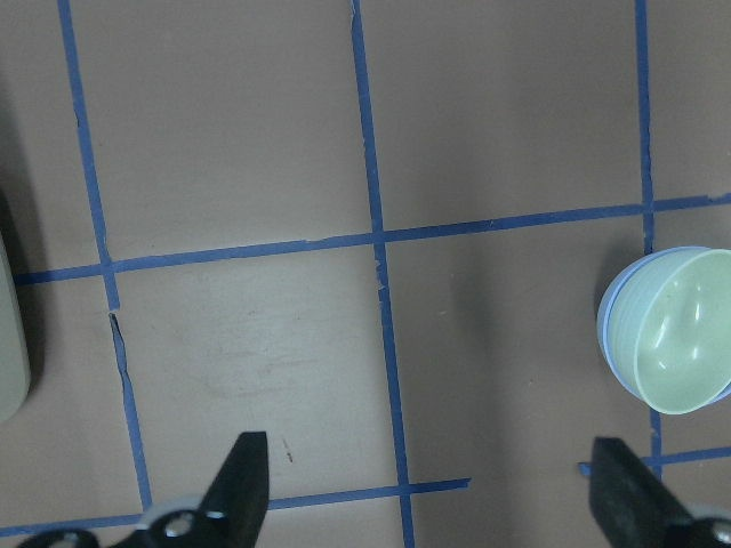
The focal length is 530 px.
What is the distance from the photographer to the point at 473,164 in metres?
0.459

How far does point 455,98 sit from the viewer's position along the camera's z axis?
451mm

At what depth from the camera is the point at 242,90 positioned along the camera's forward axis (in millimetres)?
447

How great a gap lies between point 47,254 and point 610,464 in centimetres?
48.0

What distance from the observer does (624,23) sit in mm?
445

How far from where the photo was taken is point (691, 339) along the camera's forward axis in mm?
465

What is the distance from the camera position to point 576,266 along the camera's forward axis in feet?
1.553

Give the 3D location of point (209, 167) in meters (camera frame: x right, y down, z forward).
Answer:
(-0.136, -0.094, 0.455)

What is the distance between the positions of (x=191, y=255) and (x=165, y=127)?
11.1 cm

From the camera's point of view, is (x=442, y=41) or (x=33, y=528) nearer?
(x=442, y=41)

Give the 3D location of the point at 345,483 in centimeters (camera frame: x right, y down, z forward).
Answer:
(-2.1, 19.5, 49.7)

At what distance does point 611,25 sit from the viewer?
1.460 ft

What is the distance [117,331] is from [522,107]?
406mm

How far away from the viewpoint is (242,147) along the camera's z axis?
1.488 feet

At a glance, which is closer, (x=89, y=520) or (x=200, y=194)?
(x=200, y=194)

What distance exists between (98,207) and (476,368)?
36.3 cm

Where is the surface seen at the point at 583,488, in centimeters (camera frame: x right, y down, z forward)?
(20.4, 20.1, 50.2)

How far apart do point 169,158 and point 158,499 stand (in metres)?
0.316

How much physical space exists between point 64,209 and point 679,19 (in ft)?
1.802

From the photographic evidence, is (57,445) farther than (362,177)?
Yes

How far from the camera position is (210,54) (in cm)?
44.3
